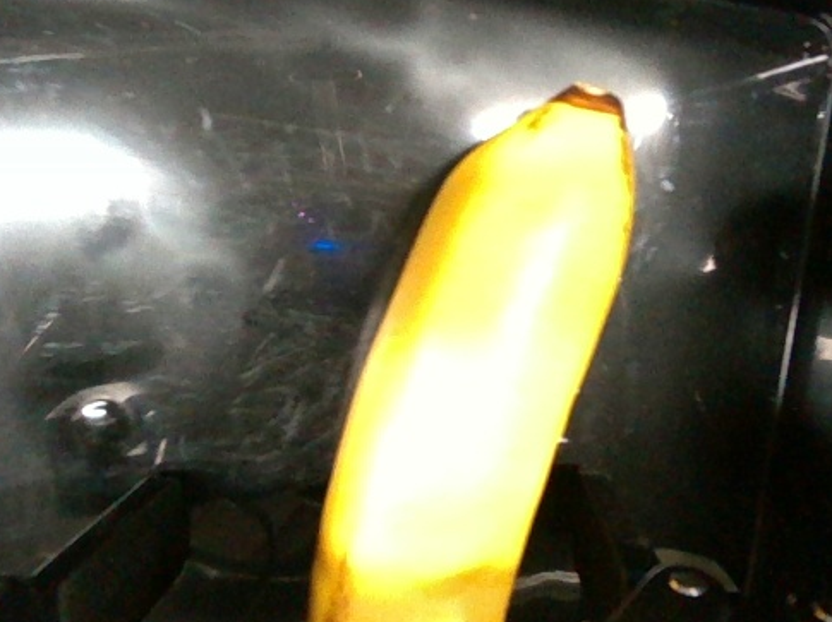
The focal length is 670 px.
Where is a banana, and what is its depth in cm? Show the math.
Location: (489, 331)
Edge pixels: (370, 348), (569, 412)
Apparent span = sqrt((569 - 370)**2 + (412 - 348)**2) = 209 px
True span ~ 3.6 cm
Distance from the camera = focal length * true span / apparent span = 670 * 3.6 / 209 = 11.5 cm
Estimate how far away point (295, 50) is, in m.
0.138
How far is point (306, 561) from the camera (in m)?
0.146
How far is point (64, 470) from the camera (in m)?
0.139
